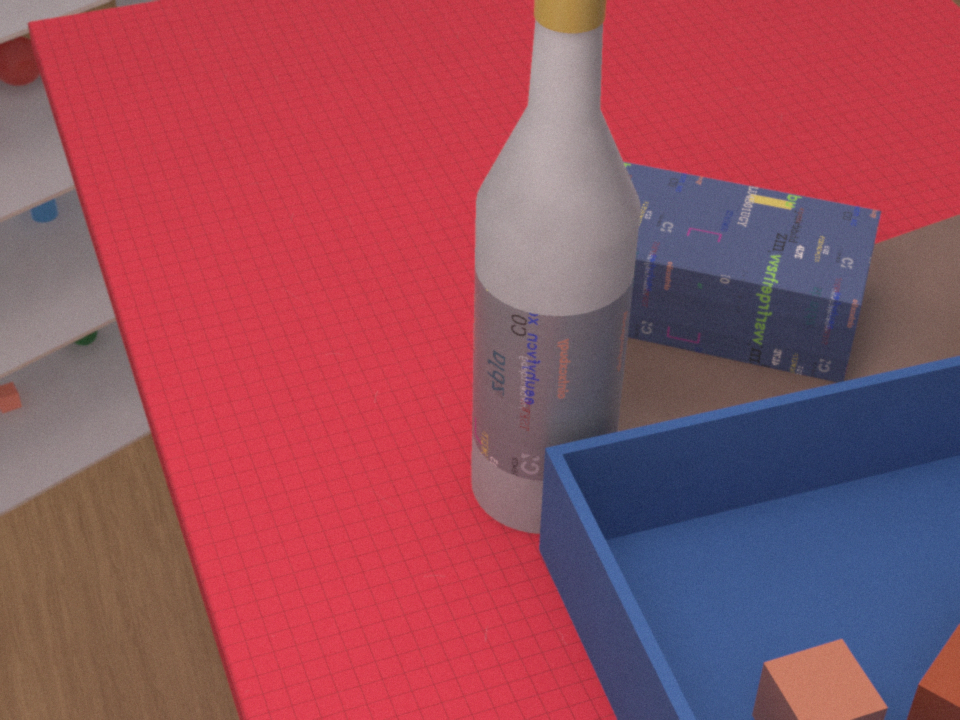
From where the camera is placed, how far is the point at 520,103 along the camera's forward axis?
3.721 feet

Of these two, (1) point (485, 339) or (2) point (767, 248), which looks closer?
(1) point (485, 339)

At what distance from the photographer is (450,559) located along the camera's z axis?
817 millimetres

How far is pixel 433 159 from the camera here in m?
1.081

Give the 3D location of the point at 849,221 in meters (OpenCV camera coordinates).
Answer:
(0.217, -0.081, 0.932)

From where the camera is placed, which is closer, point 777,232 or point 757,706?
point 757,706

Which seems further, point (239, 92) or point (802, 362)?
point (239, 92)

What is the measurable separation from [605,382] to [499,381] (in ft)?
0.169

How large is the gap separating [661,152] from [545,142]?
417mm

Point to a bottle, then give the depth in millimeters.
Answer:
[550, 272], 711 millimeters

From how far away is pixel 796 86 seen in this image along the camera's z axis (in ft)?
3.795

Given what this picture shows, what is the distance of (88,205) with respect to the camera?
103.7 cm

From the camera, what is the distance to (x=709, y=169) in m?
1.078

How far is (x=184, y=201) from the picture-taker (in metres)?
1.041

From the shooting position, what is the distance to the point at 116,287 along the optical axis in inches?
38.39

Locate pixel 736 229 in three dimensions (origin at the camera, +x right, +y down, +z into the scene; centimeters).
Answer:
(15.0, -7.6, 92.5)

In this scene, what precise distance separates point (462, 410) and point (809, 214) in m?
0.238

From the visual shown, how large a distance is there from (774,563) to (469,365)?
220 mm
